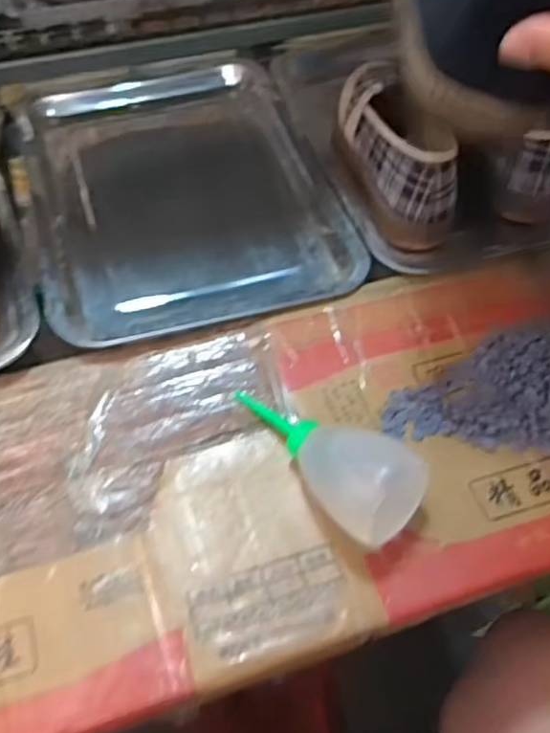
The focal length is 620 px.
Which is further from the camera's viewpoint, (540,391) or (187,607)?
(540,391)

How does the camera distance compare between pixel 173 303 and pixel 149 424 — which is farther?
pixel 173 303

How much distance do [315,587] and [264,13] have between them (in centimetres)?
74.7

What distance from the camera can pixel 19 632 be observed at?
0.361 metres

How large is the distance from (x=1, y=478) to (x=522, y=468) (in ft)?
1.195

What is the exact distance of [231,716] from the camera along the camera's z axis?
870 millimetres

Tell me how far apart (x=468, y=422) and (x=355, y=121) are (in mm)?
322

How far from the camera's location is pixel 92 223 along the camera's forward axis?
56.0 centimetres

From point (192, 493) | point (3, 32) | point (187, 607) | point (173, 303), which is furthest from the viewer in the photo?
point (3, 32)

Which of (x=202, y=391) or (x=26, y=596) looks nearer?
(x=26, y=596)

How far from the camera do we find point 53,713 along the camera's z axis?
1.107 feet

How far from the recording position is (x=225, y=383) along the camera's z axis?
0.474 meters

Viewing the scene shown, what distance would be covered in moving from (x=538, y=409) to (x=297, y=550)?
0.209m

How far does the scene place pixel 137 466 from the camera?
0.430 metres

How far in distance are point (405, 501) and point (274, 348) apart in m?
0.171

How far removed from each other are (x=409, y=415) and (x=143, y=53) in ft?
2.101

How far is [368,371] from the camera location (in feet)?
1.572

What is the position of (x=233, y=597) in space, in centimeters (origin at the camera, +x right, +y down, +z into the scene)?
(-2.6, 14.4, 37.7)

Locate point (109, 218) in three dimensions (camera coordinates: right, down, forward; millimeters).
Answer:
(-146, -129, 565)

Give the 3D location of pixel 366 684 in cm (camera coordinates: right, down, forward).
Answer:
(13.3, 46.1, 86.7)

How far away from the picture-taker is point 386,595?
1.234 feet

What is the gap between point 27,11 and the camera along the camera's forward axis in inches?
31.44

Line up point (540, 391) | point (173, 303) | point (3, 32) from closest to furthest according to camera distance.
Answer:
point (540, 391)
point (173, 303)
point (3, 32)
